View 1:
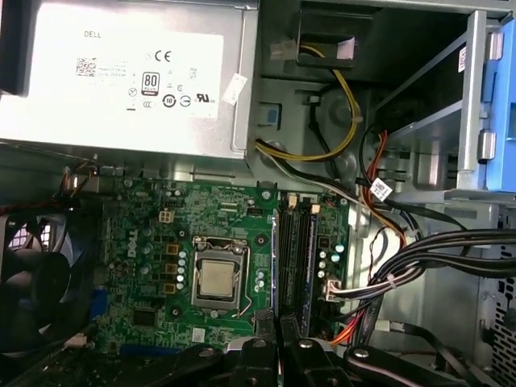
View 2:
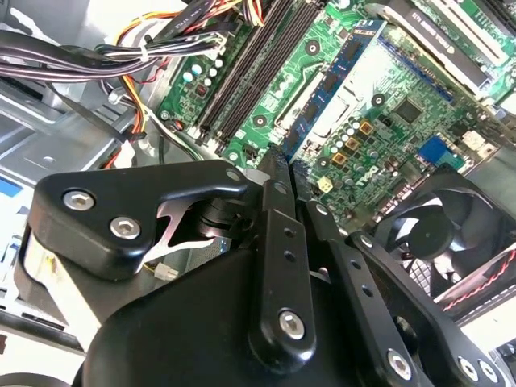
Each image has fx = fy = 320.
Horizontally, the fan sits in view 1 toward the left.
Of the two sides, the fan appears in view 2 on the right.
